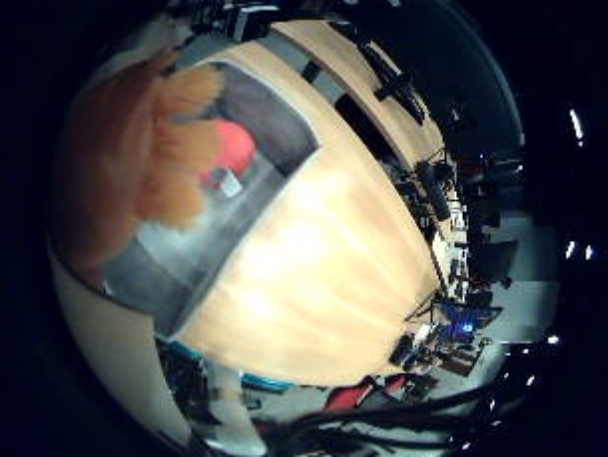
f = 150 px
How far back from the lens is pixel 238,242?
[A] 22.1 inches
[B] 6.2 inches
[C] 41.7 inches
[D] 11.8 inches
B
Find the depth of pixel 337,308.
[A] 33.6 inches
[B] 15.7 inches
B
Range to pixel 365,258?
[A] 16.8 inches
[B] 57.5 inches
[C] 38.2 inches
[D] 25.4 inches
A
Depth-wise, which is further back, pixel 385,334 or pixel 351,214?
[A] pixel 351,214
[B] pixel 385,334
B
